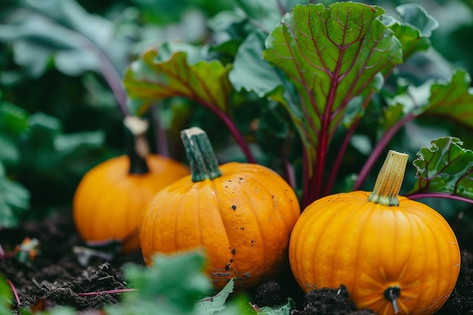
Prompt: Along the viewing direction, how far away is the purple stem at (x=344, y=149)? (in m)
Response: 0.853 metres.

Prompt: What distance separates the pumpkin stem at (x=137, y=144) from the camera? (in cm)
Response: 93.3 centimetres.

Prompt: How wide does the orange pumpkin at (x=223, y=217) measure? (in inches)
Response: 5.0 inches.

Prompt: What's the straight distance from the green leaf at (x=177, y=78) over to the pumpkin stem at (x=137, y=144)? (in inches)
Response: 4.4 inches.

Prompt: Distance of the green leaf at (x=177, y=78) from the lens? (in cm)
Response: 86.0 centimetres.

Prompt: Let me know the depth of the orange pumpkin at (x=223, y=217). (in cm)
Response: 74.4 centimetres.

